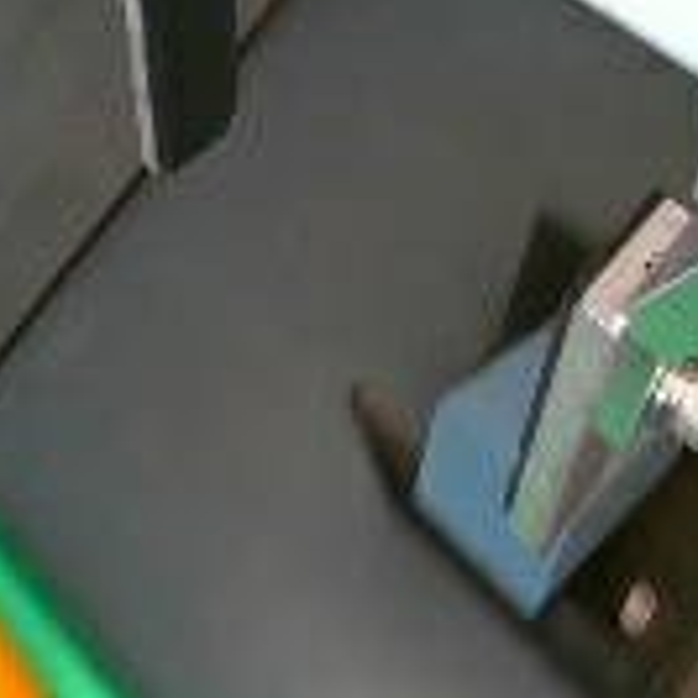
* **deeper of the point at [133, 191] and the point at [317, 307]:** The point at [133, 191]
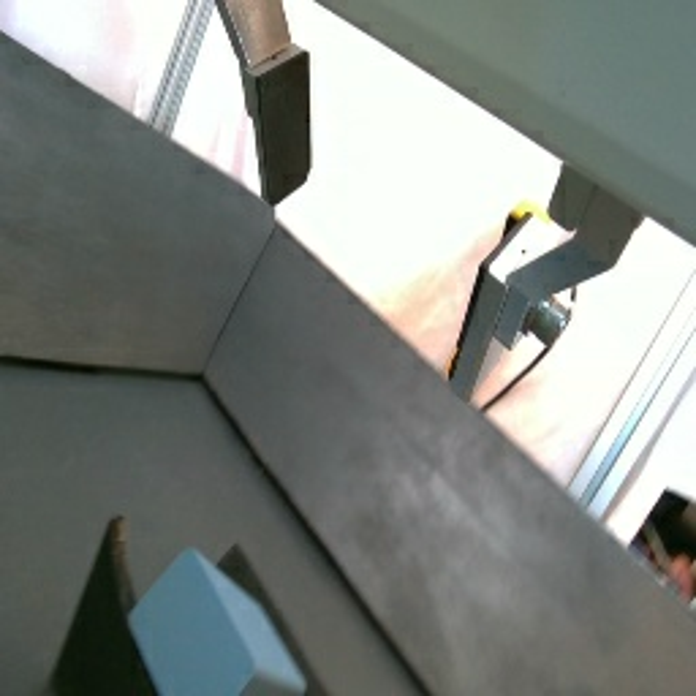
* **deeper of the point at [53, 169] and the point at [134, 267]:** The point at [134, 267]
